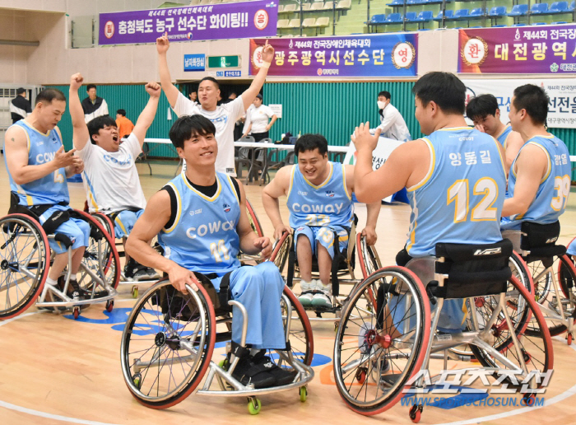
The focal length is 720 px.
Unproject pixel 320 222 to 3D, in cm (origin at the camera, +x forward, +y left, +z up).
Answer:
(456, -20, -6)

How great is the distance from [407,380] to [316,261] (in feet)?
5.99

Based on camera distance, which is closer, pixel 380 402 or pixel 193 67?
pixel 380 402

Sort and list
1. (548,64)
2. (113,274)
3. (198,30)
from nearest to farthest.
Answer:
(113,274) < (548,64) < (198,30)

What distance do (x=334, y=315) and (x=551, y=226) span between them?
1.52 m

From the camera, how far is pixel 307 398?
10.8 feet

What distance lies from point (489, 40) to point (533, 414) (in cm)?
1017

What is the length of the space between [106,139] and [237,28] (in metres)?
10.5

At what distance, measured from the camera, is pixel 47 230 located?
15.1 feet

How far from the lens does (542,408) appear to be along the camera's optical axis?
3.17 metres

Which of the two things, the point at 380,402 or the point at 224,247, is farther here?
the point at 224,247

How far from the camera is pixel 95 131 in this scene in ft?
17.5

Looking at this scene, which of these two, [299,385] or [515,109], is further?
[515,109]

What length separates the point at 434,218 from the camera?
2979 millimetres

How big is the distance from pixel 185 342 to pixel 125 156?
2636 millimetres

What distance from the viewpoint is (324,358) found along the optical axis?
3.94 meters

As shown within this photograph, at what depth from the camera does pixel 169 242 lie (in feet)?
11.0

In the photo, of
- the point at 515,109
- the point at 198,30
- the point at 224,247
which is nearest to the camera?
the point at 224,247

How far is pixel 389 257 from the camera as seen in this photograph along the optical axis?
6605 millimetres

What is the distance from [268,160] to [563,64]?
17.8ft

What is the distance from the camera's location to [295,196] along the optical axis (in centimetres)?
468

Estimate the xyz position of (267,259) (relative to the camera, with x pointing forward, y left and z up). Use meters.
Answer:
(3.61, 0.10, -0.23)

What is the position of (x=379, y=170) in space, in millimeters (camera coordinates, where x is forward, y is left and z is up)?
(2990, -379, 172)
